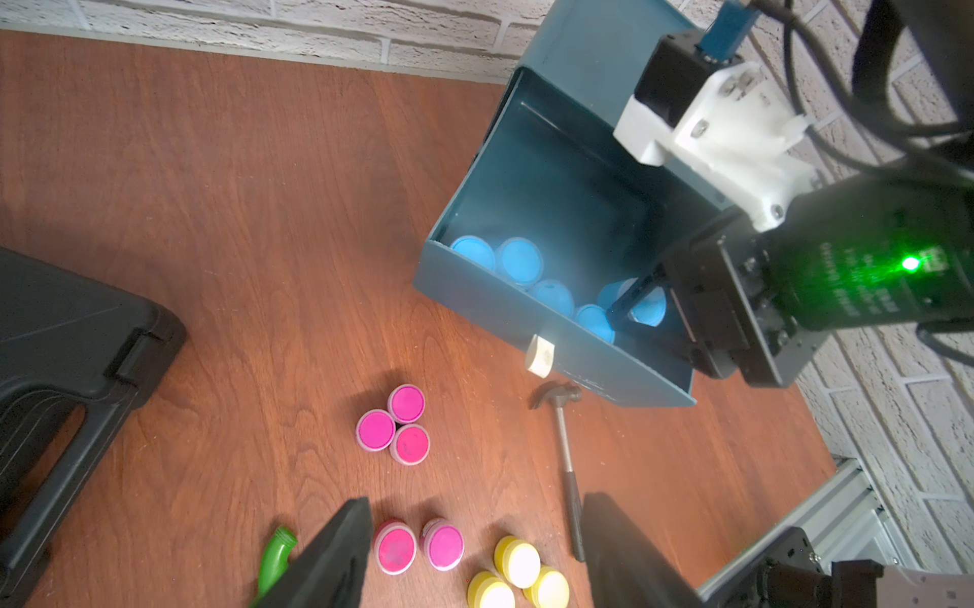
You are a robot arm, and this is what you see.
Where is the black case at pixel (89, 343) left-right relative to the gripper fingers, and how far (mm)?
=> The lateral shift required before the jaws line up with the black case is 260 millimetres to the left.
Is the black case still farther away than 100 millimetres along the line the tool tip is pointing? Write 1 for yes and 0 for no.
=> 1
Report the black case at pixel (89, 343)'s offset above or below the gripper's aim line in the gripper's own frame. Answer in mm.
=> The TCP, moving up or down in the gripper frame to center on the black case at pixel (89, 343), needs to go 31 millimetres down.
